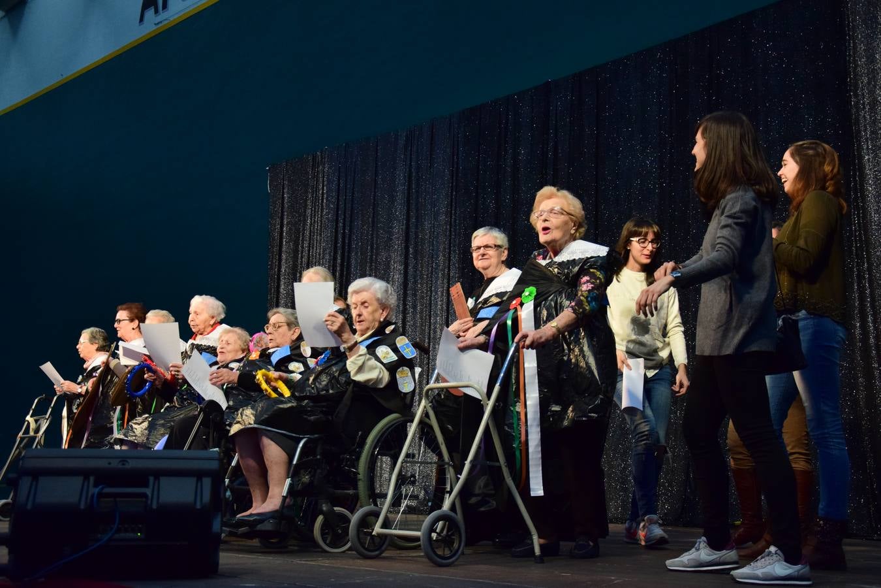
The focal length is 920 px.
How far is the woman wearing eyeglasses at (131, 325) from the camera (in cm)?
535.9
